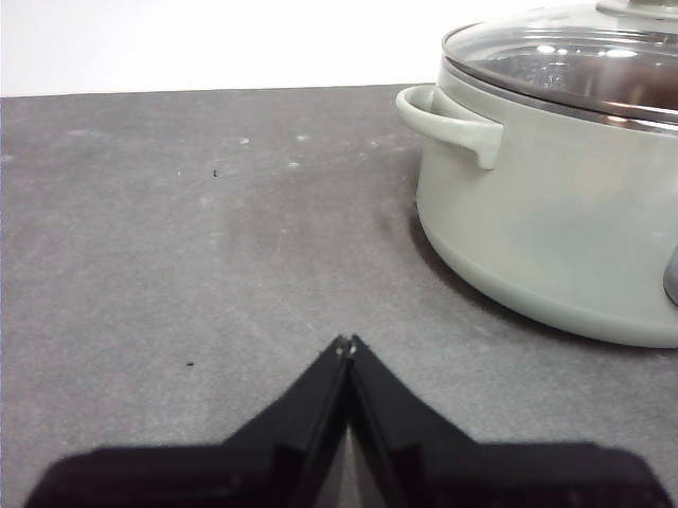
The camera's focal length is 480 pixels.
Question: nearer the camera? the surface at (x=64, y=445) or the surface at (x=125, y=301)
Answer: surface at (x=64, y=445)

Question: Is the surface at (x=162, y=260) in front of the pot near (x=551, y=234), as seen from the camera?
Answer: no

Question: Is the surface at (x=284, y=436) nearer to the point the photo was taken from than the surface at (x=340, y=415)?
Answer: yes

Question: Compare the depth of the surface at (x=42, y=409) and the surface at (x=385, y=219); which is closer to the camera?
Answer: surface at (x=42, y=409)

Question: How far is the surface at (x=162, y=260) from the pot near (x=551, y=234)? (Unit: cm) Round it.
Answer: 26

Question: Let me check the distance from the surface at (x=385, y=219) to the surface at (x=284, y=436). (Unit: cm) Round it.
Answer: 33

